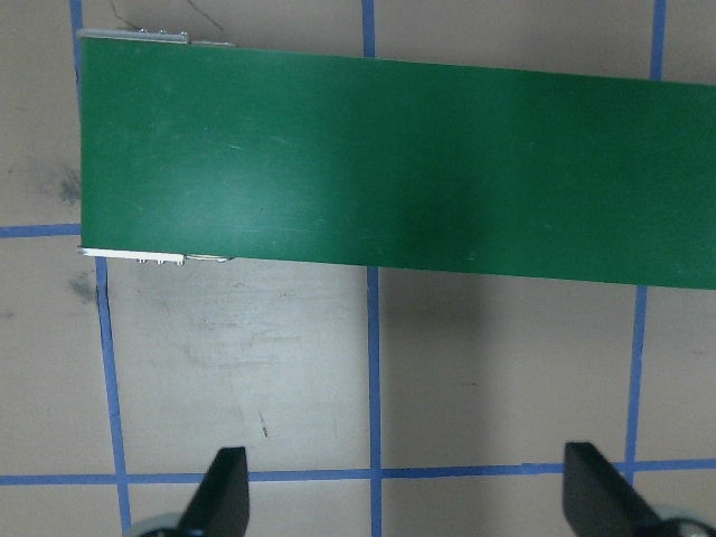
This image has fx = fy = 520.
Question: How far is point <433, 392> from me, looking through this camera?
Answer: 47.9cm

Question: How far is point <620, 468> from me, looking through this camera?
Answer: 49.1cm

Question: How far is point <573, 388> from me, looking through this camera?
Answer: 47.9cm

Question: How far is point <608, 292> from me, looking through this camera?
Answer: 46.6cm

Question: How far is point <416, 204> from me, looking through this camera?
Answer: 38.8cm

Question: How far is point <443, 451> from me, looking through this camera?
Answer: 48.8cm

